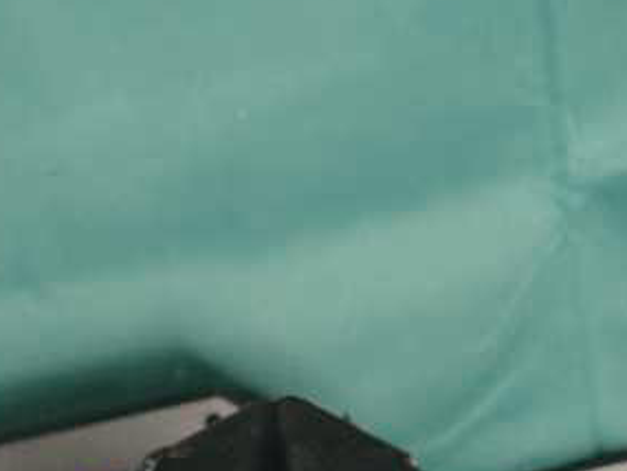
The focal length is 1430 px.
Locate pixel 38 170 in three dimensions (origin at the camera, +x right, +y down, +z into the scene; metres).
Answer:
(-0.057, -0.013, 0.299)

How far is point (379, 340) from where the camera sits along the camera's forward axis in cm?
32.1

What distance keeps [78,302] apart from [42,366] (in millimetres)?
17

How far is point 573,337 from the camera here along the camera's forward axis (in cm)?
32.7

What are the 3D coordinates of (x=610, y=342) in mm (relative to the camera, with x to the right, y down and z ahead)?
(68, 24, 329)

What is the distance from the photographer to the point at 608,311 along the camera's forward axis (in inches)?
12.86

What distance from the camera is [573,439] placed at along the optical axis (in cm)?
33.6

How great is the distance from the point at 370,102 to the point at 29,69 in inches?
2.78

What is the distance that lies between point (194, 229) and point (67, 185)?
29mm

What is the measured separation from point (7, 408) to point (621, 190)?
14.4 cm

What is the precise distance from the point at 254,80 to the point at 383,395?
0.257 ft

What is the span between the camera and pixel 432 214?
0.314 meters

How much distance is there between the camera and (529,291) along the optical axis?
322mm

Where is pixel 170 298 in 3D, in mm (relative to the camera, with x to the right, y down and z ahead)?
(-31, 14, 312)

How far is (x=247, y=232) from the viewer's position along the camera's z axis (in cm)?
30.9

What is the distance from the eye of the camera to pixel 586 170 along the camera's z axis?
1.034 ft

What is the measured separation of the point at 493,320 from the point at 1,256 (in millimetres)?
110

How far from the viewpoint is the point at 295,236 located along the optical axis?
1.021 ft
